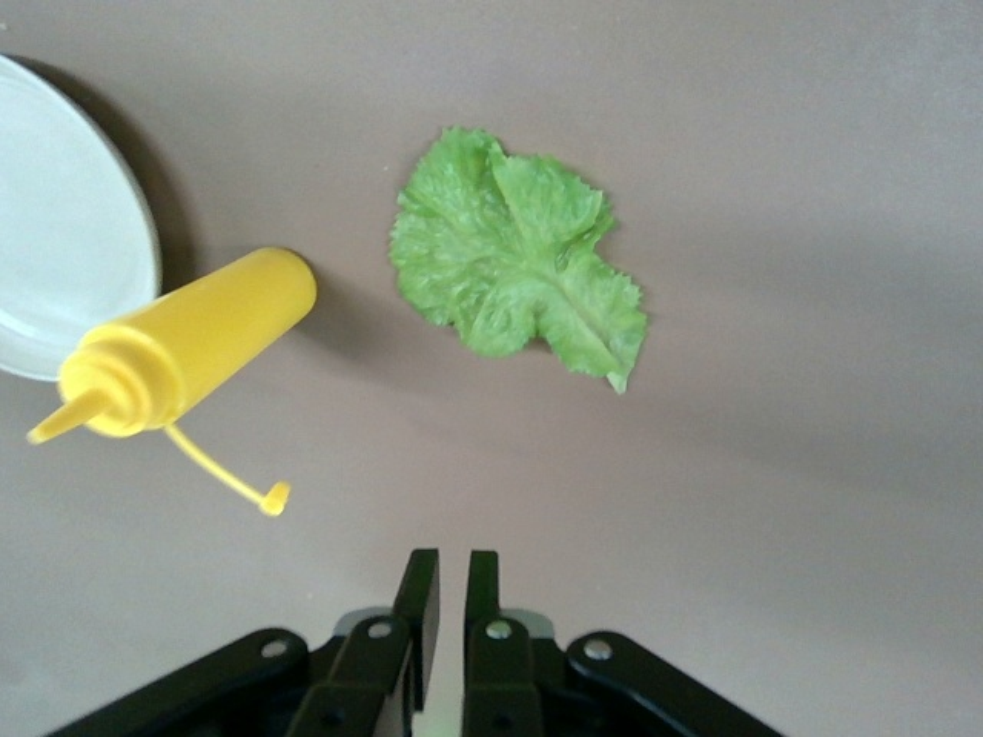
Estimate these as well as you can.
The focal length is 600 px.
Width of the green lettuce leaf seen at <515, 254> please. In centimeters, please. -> Roughly 14.1 cm.
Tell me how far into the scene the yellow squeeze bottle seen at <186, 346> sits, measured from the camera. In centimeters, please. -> Its depth is about 24.4 cm.
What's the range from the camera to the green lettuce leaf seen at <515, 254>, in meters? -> Estimated at 0.318 m.
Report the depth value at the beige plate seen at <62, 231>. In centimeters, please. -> It's about 35.4 cm away.
